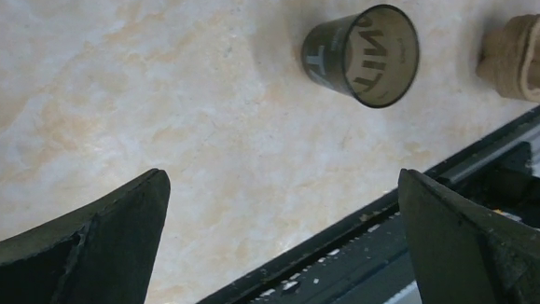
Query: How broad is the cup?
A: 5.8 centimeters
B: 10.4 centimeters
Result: B
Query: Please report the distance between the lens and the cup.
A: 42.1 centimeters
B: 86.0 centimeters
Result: A
